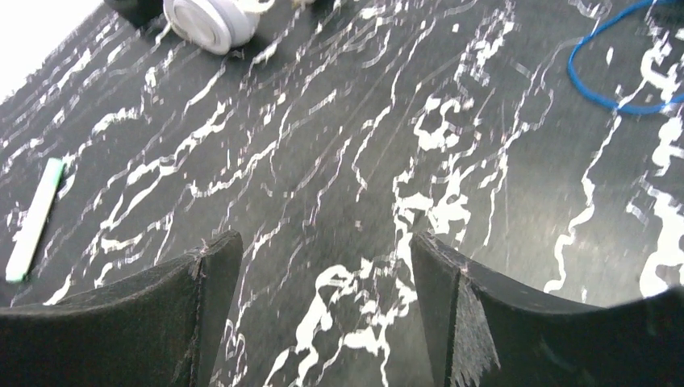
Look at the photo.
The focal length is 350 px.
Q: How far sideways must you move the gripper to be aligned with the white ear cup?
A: left: 10.2 cm
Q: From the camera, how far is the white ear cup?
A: 30.1 cm
